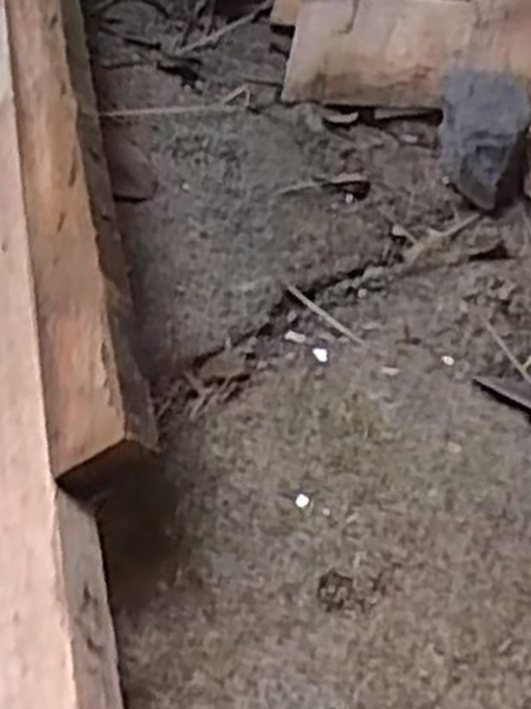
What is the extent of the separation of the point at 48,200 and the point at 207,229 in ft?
0.585

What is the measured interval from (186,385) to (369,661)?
0.259 m

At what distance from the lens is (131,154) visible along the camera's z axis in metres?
0.976

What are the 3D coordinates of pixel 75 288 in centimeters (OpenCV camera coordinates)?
(-12.9, -4.5, 70.9)

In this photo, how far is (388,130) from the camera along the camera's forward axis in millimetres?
1006

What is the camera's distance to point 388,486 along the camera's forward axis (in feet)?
2.487

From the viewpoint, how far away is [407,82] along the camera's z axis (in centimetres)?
101.4

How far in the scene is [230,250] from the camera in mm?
906

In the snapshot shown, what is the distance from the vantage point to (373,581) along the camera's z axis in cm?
71.9

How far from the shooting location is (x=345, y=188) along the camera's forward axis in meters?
0.965

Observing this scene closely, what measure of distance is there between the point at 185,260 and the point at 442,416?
0.257 m

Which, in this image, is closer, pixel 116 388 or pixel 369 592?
pixel 116 388

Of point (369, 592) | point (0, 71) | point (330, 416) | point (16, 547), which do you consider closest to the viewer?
point (16, 547)

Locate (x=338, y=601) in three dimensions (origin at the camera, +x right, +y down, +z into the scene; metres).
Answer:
(0.047, 0.161, 0.710)

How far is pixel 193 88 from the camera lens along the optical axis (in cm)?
103.5

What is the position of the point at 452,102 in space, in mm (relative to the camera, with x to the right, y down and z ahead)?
(162, -220, 926)

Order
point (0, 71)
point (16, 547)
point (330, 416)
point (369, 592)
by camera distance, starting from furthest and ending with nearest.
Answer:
1. point (0, 71)
2. point (330, 416)
3. point (369, 592)
4. point (16, 547)

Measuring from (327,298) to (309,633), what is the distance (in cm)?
30.1

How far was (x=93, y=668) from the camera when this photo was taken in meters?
0.579

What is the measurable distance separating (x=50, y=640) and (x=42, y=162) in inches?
15.28

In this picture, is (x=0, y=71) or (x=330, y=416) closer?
(x=330, y=416)

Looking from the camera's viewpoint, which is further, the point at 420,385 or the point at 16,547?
the point at 420,385

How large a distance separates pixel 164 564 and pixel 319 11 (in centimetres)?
60.5
